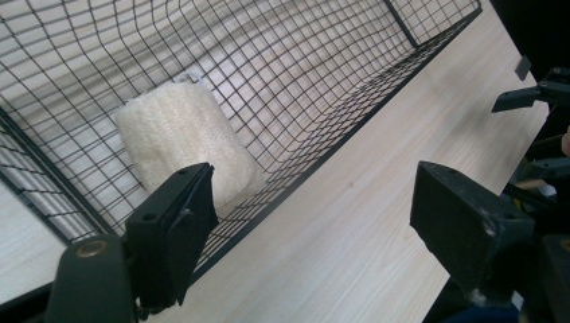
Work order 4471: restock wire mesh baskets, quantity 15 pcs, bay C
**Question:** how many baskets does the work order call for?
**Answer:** The work order calls for 15 pcs.

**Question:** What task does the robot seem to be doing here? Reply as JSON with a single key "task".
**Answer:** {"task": "picking up or placing a soft cream item in a wire mesh basket"}

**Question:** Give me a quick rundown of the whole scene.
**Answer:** A black wire mesh basket sits on a pale wood-grain surface, with a soft, cream-coloured textured item inside it. Black gripper fingers are open at the lower part of the view, one of them over the basket. More dark equipment shows at the right edge.

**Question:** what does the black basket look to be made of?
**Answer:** It looks to be made of black-coated metal wire mesh.

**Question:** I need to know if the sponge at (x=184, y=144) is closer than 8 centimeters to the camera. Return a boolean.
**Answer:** false

